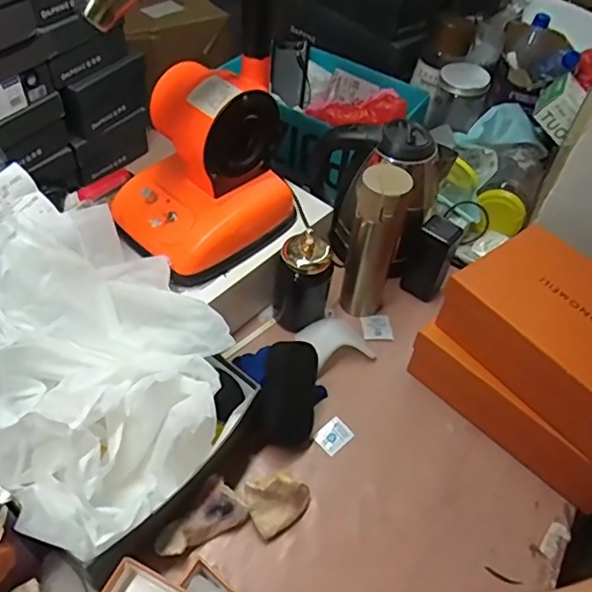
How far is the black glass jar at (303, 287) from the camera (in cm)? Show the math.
Edge pixels: (312, 230), (292, 333)
Real span ~ 14.7 cm
Apparent span = sqrt((312 - 292)**2 + (333 - 230)**2) = 105 px
Focal length ~ 560 px
Distance = focal length * real span / apparent span = 560 * 14.7 / 105 = 78.4 cm
